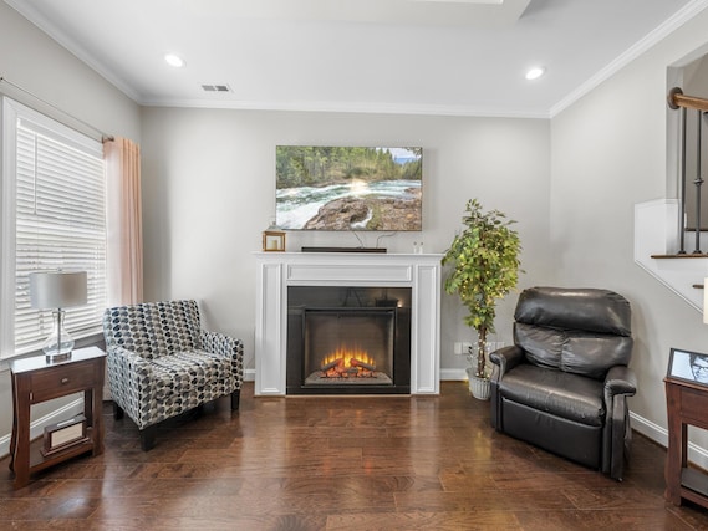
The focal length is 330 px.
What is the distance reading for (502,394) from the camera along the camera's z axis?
2427mm

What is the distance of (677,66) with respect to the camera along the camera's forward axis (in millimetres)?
2263

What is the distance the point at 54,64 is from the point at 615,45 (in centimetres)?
416

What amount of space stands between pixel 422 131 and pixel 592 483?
3190 mm

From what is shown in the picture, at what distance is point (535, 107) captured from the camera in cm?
348

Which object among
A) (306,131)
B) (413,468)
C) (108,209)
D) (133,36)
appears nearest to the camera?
(413,468)

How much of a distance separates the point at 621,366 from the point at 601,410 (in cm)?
50

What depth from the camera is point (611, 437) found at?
195 centimetres

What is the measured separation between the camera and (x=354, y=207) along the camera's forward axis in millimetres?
3412

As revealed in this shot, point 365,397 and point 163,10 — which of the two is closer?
point 163,10

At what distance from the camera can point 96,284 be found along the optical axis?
2.89 m

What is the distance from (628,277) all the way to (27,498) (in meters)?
4.16

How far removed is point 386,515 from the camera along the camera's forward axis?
1.69 m

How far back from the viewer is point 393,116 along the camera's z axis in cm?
347

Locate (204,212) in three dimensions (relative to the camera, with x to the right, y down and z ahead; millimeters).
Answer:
(-1542, -552, 3431)

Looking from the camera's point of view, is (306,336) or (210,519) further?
(306,336)

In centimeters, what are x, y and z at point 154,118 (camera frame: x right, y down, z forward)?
(-204, -150, 340)

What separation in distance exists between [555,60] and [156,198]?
385cm

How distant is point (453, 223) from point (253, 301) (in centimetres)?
227

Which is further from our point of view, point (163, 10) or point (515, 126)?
point (515, 126)

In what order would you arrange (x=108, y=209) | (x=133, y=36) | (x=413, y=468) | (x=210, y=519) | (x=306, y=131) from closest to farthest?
(x=210, y=519)
(x=413, y=468)
(x=133, y=36)
(x=108, y=209)
(x=306, y=131)

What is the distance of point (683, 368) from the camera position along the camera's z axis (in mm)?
1725

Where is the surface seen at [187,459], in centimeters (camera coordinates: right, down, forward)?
(-108, 126, 215)
